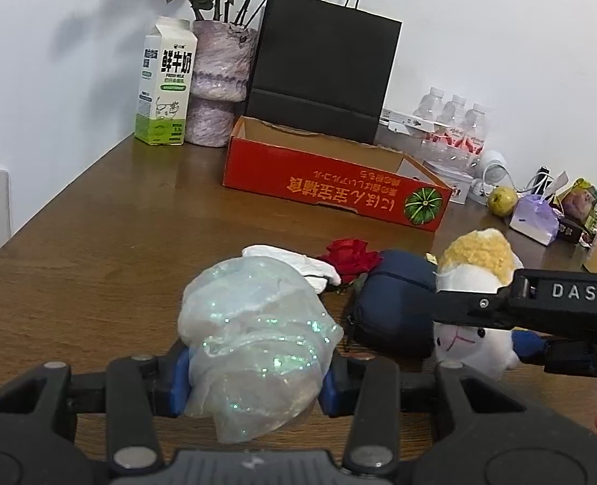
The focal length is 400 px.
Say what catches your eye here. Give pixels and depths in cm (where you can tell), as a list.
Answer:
- crumpled iridescent plastic bag (257, 340): 11.4 cm
- navy pouch (397, 308): 30.1 cm
- open red cardboard box (333, 189): 55.1 cm
- white cloth (295, 262)
- plush (475, 345): 21.4 cm
- milk carton (166, 89): 64.0 cm

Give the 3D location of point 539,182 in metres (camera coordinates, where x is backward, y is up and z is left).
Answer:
(-0.934, 0.156, -0.650)

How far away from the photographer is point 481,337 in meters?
0.214

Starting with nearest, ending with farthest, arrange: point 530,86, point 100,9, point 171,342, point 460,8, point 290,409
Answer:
1. point 290,409
2. point 171,342
3. point 100,9
4. point 460,8
5. point 530,86

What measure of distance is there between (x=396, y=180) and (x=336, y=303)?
0.891 feet

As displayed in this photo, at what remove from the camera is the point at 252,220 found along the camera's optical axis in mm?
464

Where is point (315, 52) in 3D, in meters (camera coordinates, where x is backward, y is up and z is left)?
(-0.696, 0.354, -0.038)

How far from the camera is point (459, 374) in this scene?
95mm

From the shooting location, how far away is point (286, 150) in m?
0.521

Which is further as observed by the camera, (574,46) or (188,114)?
(574,46)

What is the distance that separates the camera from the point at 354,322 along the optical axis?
0.981 feet

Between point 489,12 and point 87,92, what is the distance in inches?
37.78

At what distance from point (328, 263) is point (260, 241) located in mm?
107

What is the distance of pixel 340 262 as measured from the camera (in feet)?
1.139

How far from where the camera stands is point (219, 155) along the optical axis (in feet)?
2.261

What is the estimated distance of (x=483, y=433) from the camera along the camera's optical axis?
64 millimetres

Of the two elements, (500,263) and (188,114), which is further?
(188,114)

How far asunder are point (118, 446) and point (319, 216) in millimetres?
475
